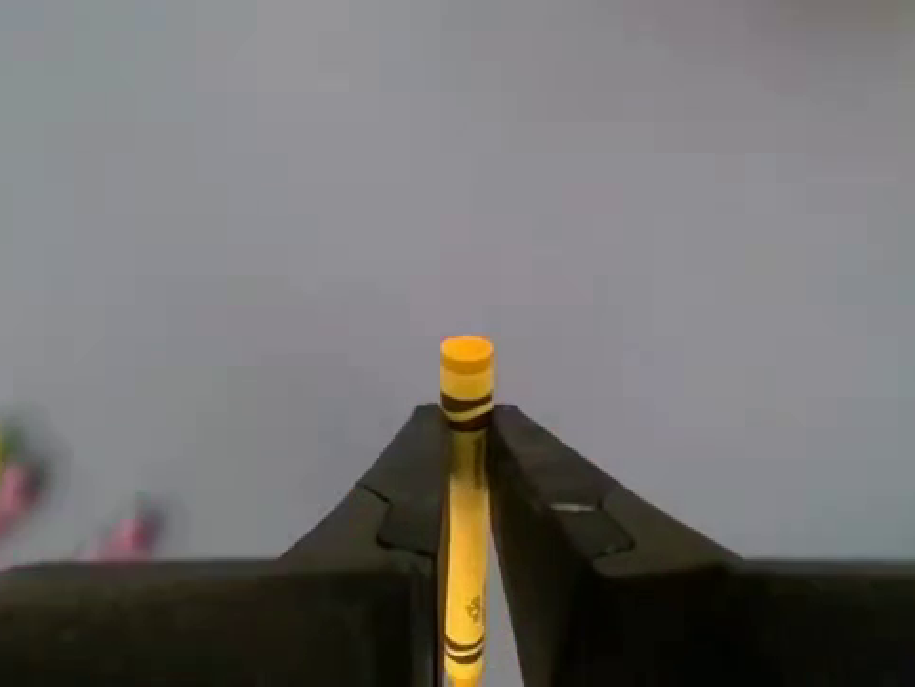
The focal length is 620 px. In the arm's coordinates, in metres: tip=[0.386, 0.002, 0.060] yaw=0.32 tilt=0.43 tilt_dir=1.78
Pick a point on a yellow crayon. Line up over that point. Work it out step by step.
Yellow crayon: pixel (464, 413)
Where the gripper would land: (435, 423)
Error right in the picture: about -0.002 m
Error up in the picture: about 0.006 m
Picture right, in the arm's axes = (cos(yaw), sin(yaw)) = (cos(0.32), sin(0.32)) = (0.949, 0.315)
Picture up, in the arm's axes = (-sin(yaw), cos(yaw)) = (-0.315, 0.949)
Move = error right * picture right + error up * picture up = -0.002 * (0.949, 0.315) + 0.006 * (-0.315, 0.949) = (-0.004, 0.005) m
Target = tip + move = (0.386, 0.002) + (-0.004, 0.005) = (0.382, 0.007) m
Distance to move = sqrt((-0.004)^2 + 0.005^2) = 0.006 m
Lined up before the move (within 0.02 m)? 0.006 < 0.02, so yes
